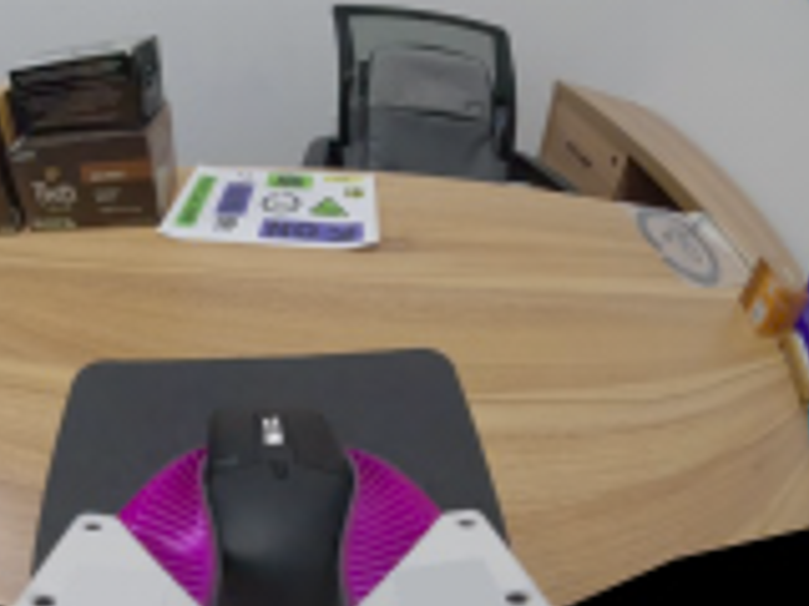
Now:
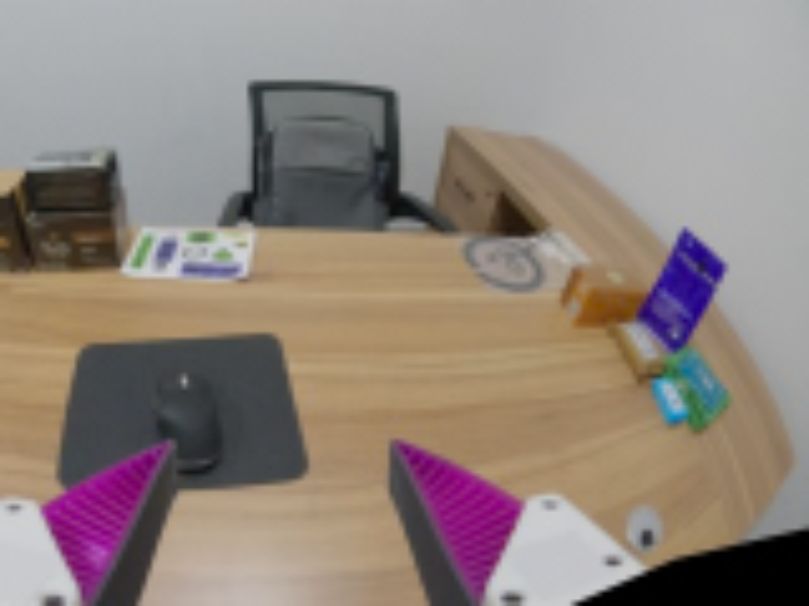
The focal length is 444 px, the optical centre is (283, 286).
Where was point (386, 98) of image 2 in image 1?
[497, 36]
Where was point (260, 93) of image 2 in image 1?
[347, 18]
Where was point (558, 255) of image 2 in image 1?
[720, 241]
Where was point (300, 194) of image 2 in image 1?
[405, 140]
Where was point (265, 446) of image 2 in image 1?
hidden
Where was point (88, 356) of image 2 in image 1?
[90, 385]
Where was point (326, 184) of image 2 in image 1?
[436, 129]
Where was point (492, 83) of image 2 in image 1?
[588, 42]
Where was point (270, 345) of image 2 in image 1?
[440, 373]
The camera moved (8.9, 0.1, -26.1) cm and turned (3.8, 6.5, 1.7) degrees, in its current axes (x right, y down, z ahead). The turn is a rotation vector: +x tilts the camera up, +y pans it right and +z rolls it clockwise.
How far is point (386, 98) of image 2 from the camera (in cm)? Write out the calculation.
In image 1: (497, 36)
Lens distortion: too large to triangulate
Estimated depth ≈ 117.5 cm
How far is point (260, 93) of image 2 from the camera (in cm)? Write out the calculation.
In image 1: (347, 18)
Lens distortion: too large to triangulate
Estimated depth ≈ 113.2 cm
